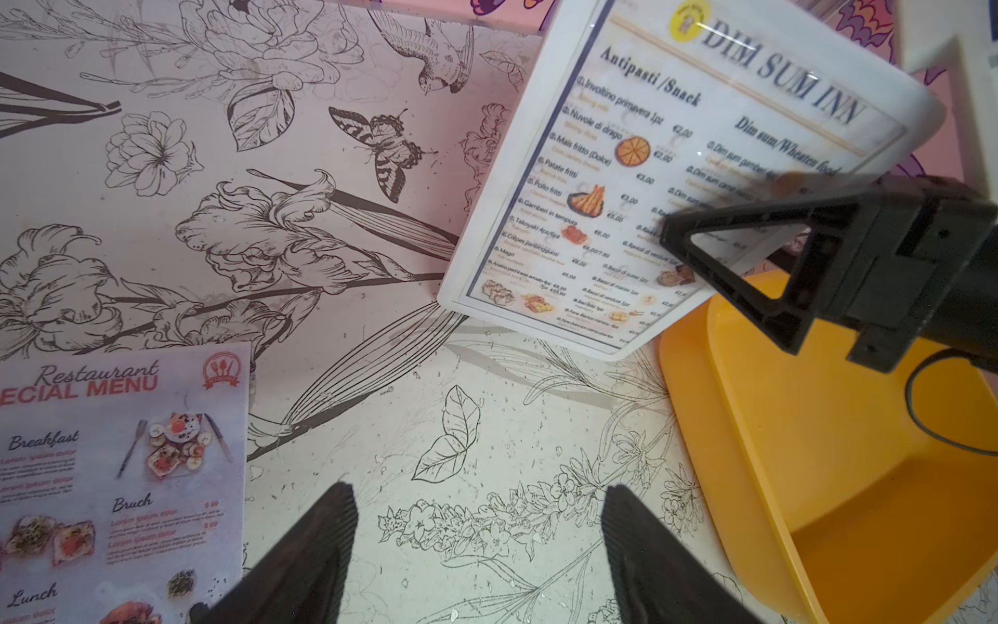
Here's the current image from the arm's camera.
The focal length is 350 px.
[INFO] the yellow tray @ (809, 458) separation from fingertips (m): 0.415
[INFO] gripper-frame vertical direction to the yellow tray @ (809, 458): down
